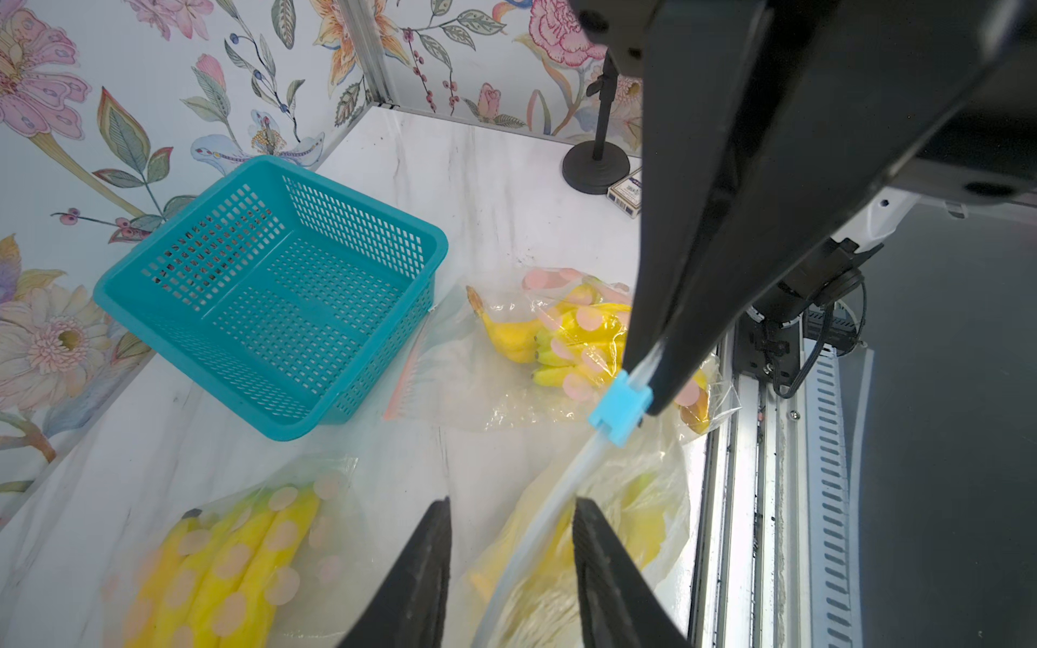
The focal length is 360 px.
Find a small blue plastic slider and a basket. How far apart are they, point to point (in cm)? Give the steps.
Small blue plastic slider: at (624, 403), depth ~ 8.7 cm
Basket: at (275, 291), depth ~ 52.7 cm
Difference in the image plane ~ 37.5 cm
Depth difference = 52.7 - 8.7 = 44.0 cm
Total distance = sqrt(difference in the image plane**2 + depth difference**2) = sqrt(37.5**2 + 44.0**2) = 57.8 cm
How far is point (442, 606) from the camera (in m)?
0.086
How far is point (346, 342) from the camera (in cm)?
48.0
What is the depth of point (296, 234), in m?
0.576
